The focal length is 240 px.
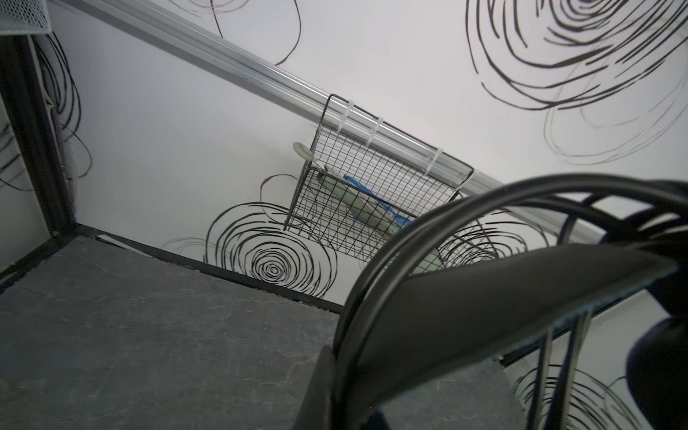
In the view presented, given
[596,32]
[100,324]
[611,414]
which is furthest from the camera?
[611,414]

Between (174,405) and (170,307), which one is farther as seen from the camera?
(170,307)

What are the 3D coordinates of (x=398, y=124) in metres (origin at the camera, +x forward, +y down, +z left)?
(0.396, -0.145, -0.095)

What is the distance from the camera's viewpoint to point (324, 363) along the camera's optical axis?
0.266ft

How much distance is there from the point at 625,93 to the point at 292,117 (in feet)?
1.668

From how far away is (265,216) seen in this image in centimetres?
52.4

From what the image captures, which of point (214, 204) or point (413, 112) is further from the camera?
point (214, 204)

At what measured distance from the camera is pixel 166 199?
500 millimetres

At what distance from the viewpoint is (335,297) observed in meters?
0.646

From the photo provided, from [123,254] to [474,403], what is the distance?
2.815 ft

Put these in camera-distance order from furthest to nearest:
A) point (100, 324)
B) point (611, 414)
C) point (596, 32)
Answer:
point (611, 414)
point (100, 324)
point (596, 32)

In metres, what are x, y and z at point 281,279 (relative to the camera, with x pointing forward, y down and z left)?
(0.612, 0.146, 0.152)

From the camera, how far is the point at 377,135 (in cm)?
37.2

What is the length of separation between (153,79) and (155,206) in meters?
0.241

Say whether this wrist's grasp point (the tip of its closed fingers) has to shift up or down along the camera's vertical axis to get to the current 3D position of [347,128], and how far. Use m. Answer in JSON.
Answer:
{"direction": "up", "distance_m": 0.179}

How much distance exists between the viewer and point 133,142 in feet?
1.438

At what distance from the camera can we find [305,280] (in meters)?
0.616

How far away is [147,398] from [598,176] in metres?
0.537

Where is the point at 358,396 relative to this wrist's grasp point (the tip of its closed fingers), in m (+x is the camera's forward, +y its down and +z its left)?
(-0.030, -0.006, -0.005)

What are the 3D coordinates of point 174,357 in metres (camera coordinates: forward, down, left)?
(0.407, 0.220, 0.284)

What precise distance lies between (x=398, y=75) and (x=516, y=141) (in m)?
0.229

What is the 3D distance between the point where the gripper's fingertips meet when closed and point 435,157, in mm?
362

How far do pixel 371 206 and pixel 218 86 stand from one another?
314 millimetres

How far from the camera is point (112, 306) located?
42.1 cm

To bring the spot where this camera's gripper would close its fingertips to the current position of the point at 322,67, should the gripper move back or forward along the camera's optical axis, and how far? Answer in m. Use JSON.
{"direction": "forward", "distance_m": 0.264}

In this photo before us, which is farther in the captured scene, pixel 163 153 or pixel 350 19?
pixel 163 153

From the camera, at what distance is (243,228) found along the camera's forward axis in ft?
1.769
